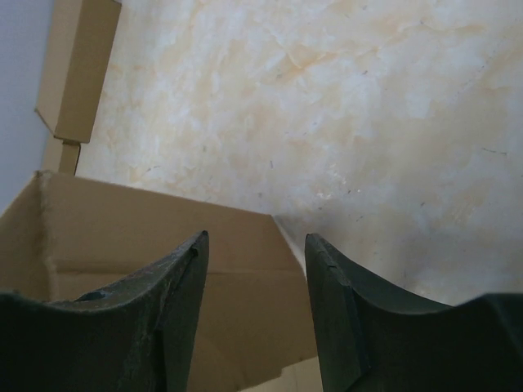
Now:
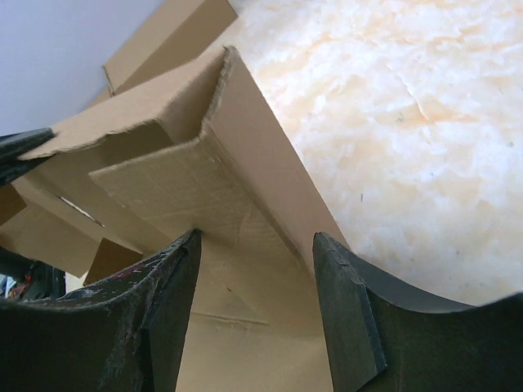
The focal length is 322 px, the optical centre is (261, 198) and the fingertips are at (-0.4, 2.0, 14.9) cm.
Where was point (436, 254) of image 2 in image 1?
[335, 198]
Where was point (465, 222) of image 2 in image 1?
[348, 161]
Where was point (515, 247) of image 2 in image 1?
[387, 173]
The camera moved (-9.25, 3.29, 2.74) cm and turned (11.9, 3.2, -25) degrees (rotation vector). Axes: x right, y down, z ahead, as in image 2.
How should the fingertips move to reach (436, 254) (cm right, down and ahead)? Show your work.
Same point in image 1: (335, 198)
Lens distortion: small
Without the rotation = (335, 198) rotated by (-11.9, -3.2, 25) degrees = (297, 292)
Parallax in x = 297 − 436 = -139 px
Pixels from centre = 297 − 261 = 36 px
Depth = (focal length × move right − pixels from centre × move ahead) / parallax = (322 × (-9.25) − 36 × 2.74) / (-139) = (-2978.5 − 98.64) / (-139) = -3077.14 / (-139) = 22.1 cm
Right of the camera = (x − centre x) × depth / focal length = (436 − 261) × 22.1 / 322 = 12.0 cm
Down from the camera = (y − centre y) × depth / focal length = (254 − 198) × 22.1 / 322 = 3.8 cm
Offset = (right, down, depth) − fingertips = (12.0, 3.8, 22.1) − (-0.4, 2.0, 14.9) = (12.4, 1.8, 7.2) cm
Between the fingers? no
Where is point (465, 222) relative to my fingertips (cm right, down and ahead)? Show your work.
Same point in image 1: (348, 161)
Lens distortion: small
Without the rotation = (348, 161) rotated by (-11.9, -3.2, 25) degrees = (323, 262)
Parallax in x = 323 − 465 = -142 px
Pixels from centre = 323 − 261 = 62 px
Depth = (focal length × move right − pixels from centre × move ahead) / parallax = (322 × (-9.25) − 62 × 2.74) / (-142) = (-2978.5 − 169.88) / (-142) = -3148.38 / (-142) = 22.2 cm
Right of the camera ≈ 14.3 cm
Down from the camera ≈ 1.7 cm
Offset = (right, down, depth) − fingertips = (14.3, 1.7, 22.2) − (-0.4, 2.0, 14.9) = (14.7, -0.3, 7.3) cm
Between the fingers? no
